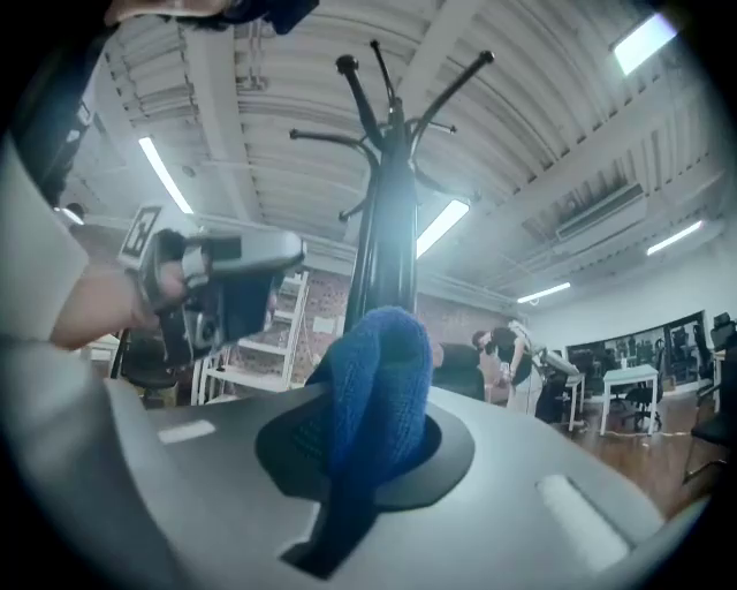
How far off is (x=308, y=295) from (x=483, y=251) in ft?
10.035

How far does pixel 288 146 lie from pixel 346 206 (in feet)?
3.542

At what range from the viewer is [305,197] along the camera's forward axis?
2203 mm

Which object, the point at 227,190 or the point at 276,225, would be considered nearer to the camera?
the point at 227,190

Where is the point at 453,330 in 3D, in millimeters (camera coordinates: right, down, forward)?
(1690, 798, 3389)

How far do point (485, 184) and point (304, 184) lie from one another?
225.1cm

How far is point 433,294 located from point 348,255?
1.881 meters

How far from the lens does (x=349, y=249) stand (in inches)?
105.15

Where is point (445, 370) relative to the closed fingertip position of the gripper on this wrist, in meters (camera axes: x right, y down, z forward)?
(0.396, 0.366, 0.733)

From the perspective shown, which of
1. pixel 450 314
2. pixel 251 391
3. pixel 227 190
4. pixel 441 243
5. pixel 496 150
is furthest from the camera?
pixel 450 314

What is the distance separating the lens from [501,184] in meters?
1.573

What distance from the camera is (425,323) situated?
3.234 m

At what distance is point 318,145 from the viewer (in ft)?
4.868

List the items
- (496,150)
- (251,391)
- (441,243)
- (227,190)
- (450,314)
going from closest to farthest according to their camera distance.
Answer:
(496,150)
(227,190)
(251,391)
(441,243)
(450,314)

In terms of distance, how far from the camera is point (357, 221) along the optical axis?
2.200 meters

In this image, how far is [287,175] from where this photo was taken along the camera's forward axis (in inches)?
72.82

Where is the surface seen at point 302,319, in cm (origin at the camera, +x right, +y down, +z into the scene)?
(-108.0, 43.1, 256.4)

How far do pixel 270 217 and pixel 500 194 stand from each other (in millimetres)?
3453

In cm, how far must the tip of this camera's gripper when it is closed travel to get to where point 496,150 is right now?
224.8

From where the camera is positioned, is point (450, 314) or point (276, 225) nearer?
point (276, 225)

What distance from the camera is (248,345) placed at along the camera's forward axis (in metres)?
1.689

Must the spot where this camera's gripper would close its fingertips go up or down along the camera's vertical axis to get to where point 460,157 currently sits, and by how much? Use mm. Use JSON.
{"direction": "up", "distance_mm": 1452}

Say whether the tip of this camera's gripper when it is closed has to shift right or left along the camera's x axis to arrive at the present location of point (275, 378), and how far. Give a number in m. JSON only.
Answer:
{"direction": "left", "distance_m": 1.293}

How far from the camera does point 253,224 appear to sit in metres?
2.232

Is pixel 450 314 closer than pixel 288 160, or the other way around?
pixel 288 160

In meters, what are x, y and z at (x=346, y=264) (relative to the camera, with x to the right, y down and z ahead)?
(-0.458, -0.484, 3.013)

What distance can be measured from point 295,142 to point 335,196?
33.61 inches
